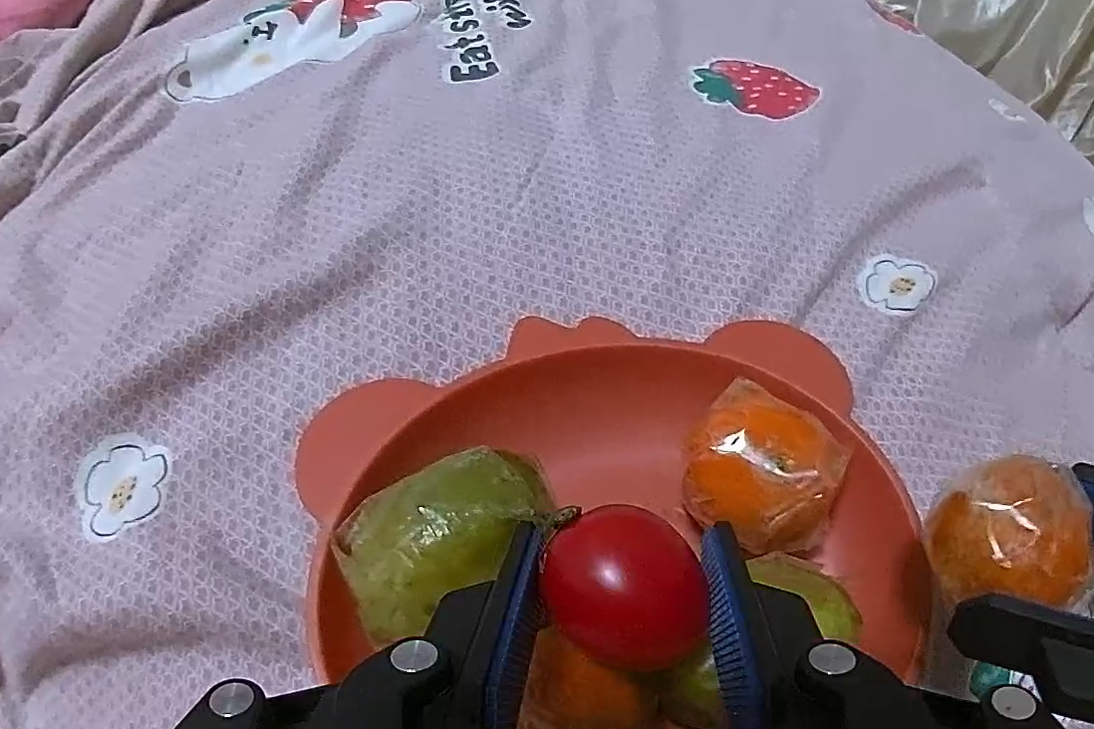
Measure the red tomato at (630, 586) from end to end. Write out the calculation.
Actual span ≈ 2.7 cm
Edges: (577, 644), (679, 534)
Span in pixels = √((679 - 577)² + (644 - 534)²) = 150 px
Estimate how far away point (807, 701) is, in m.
0.072
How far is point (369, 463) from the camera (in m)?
0.144
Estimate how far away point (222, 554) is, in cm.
12.9
